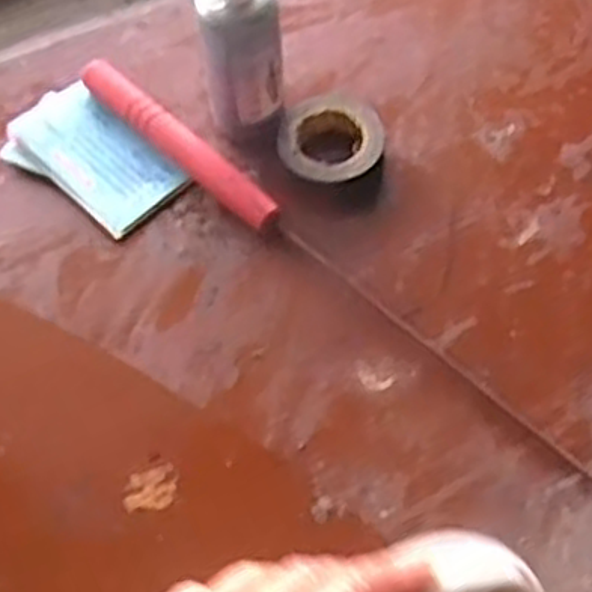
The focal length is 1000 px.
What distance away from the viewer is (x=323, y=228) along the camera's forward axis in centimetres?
52.3

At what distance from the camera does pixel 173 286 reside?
1.699 feet

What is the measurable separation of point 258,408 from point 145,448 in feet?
0.184

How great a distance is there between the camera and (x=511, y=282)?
20.16 inches

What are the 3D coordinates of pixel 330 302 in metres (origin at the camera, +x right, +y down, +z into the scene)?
(0.018, 0.003, 0.506)

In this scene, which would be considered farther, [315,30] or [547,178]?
[315,30]

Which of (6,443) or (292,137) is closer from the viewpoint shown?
(6,443)

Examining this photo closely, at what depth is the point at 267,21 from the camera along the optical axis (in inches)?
19.62

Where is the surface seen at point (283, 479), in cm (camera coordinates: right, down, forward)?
(-0.6, 8.6, 46.4)

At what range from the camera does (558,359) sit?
0.487 metres

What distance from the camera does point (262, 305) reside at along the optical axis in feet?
1.669

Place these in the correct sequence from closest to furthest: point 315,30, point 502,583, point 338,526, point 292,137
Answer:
point 502,583, point 338,526, point 292,137, point 315,30

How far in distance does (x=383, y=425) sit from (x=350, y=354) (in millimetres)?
41

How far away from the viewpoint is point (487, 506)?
0.446 m

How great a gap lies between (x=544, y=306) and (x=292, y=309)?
0.128m

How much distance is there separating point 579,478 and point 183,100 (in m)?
0.304

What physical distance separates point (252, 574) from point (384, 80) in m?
0.319

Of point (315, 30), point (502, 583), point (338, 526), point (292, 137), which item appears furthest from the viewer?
point (315, 30)

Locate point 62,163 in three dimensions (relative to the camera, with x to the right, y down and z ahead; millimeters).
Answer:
(-124, -70, 551)

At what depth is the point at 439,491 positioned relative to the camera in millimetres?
450

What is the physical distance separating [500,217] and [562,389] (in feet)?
0.345

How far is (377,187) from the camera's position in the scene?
1.767 ft

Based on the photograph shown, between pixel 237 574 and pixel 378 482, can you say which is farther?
pixel 378 482
